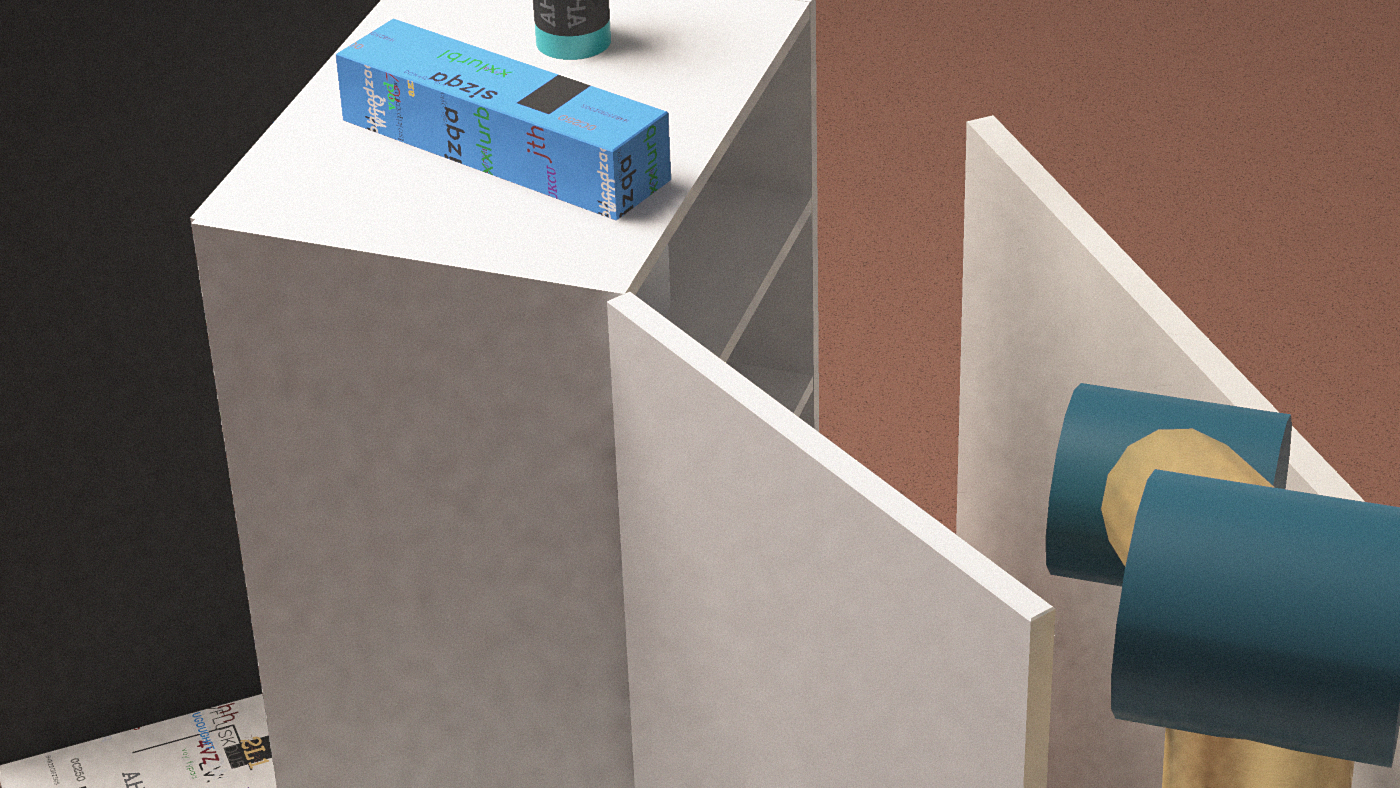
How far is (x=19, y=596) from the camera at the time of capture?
6.320ft

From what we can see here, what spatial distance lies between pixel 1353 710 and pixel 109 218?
0.94 meters

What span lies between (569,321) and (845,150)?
7.621 ft

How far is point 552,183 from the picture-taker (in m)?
1.54

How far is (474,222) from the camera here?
1.53 metres

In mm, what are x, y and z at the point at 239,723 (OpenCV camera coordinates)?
(-311, 222, 2021)

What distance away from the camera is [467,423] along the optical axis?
5.090 ft

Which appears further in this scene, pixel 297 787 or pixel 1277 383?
pixel 1277 383

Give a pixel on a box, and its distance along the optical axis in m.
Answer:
(505, 118), 1.536 m

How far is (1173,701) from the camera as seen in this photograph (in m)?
1.15

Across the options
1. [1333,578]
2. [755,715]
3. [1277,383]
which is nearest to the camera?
[1333,578]

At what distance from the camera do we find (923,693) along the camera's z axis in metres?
1.36

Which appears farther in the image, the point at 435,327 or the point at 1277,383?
the point at 1277,383

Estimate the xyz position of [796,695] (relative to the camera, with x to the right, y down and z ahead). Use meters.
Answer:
(0.047, 0.147, 1.457)

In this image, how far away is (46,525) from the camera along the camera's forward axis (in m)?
1.90

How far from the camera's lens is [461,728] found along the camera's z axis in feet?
5.52

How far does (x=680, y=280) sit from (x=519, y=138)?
0.21 metres

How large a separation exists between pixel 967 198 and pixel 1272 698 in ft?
3.18
